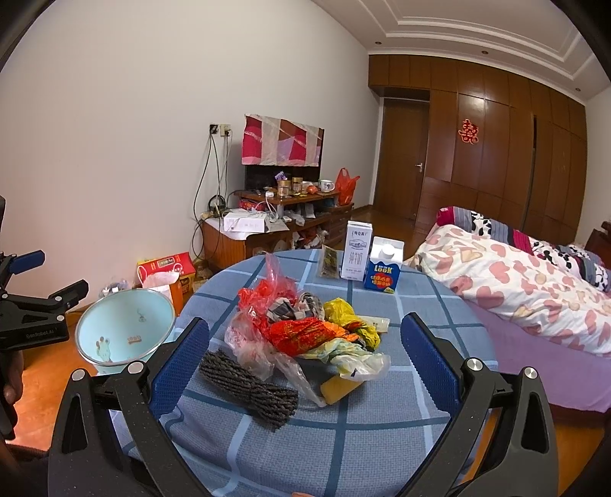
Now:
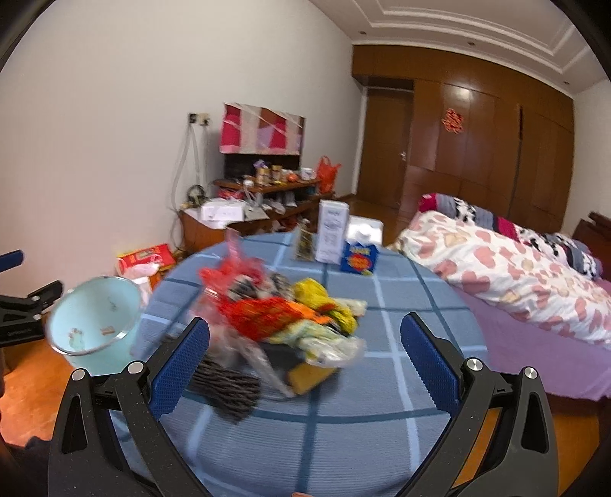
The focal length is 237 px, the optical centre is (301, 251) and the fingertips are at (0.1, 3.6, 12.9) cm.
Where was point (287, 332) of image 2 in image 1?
[321, 349]
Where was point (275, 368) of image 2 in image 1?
[309, 381]
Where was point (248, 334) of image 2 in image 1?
[286, 351]
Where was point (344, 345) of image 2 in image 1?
[372, 361]
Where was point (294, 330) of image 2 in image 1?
[328, 347]
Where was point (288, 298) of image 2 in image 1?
[321, 317]
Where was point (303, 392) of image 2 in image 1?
[333, 402]
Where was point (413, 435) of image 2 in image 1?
[429, 441]
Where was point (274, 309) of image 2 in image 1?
[311, 329]
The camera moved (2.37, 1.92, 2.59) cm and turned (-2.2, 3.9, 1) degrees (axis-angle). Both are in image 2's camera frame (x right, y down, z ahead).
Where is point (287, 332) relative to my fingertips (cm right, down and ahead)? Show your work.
Same point in image 1: (321, 349)
Lens distortion: too large to triangulate
Estimated depth ≈ 24.8 cm
Right of the camera ≈ -1.6 cm
Down from the camera ≈ 8.9 cm
Offset = (right, down, depth) - fingertips = (-1.6, 8.9, 24.8) - (0.1, 3.6, 12.9) = (-1.7, 5.3, 11.9) cm
Would the fingertips close on that exact spot? no
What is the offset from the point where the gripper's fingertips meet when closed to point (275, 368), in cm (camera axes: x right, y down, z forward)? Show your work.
Same point in image 1: (309, 381)
Lens distortion: too large to triangulate
Estimated depth ≈ 26.4 cm
Right of the camera ≈ -3.3 cm
Down from the camera ≈ 14.4 cm
Offset = (right, down, depth) - fingertips = (-3.3, 14.4, 26.4) - (0.1, 3.6, 12.9) = (-3.4, 10.8, 13.5) cm
Would the fingertips close on that exact spot? no
